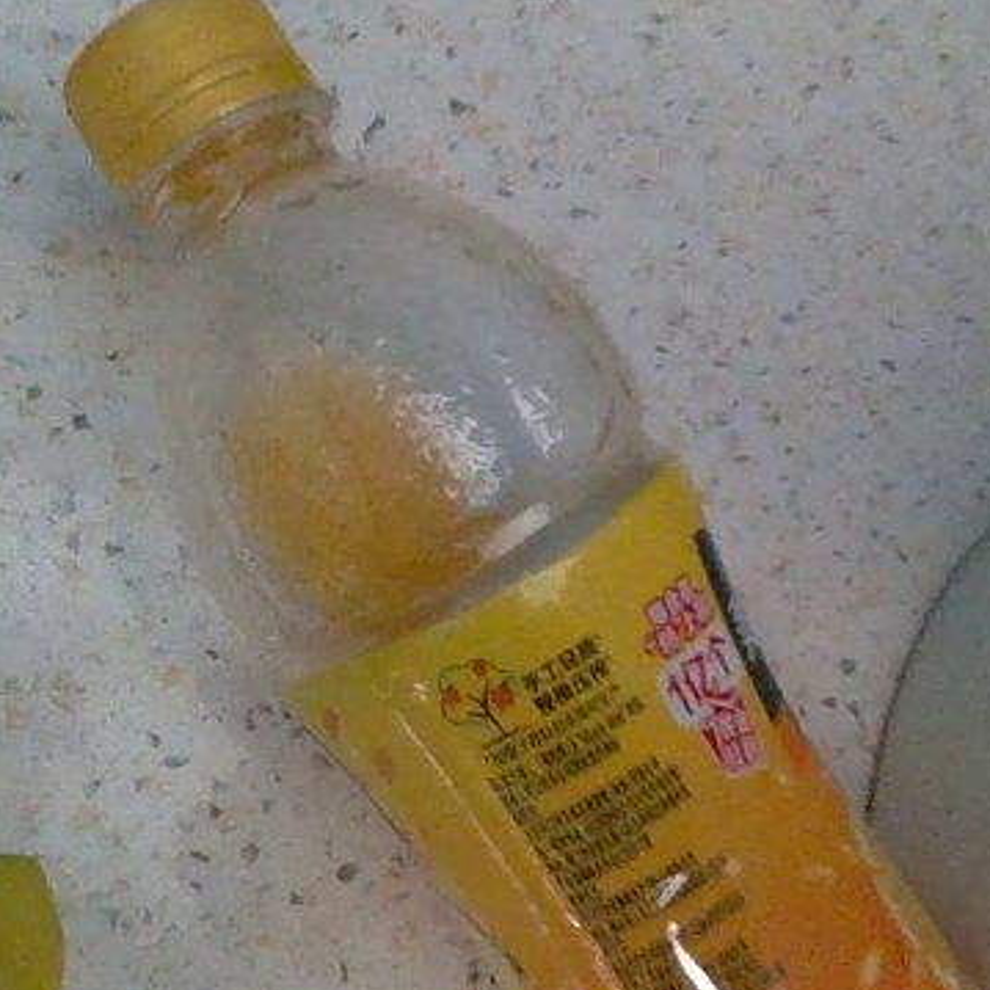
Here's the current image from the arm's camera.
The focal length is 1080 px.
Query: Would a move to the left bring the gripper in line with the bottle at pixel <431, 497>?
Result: Yes
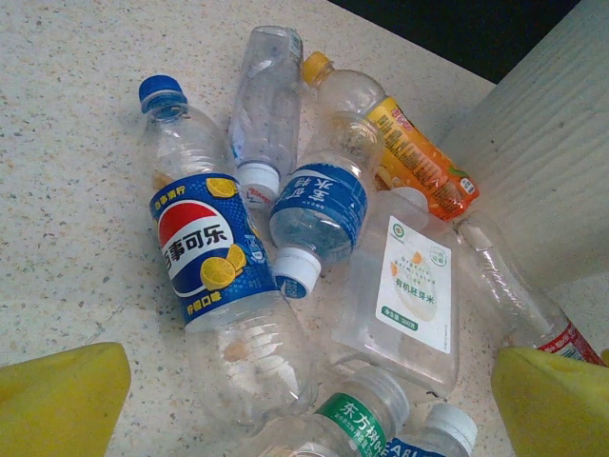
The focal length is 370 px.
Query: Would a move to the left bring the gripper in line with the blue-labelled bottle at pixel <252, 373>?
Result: Yes
